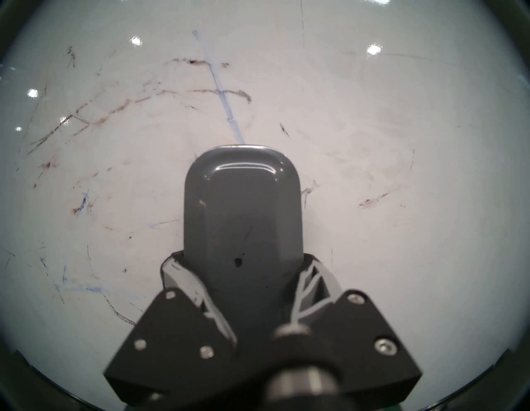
To grasp the eraser, the gripper must open about fifty-eight millimetres.
The range from the camera to the eraser is ninety-four millimetres.
The length of the eraser is about ninety-two millimetres.
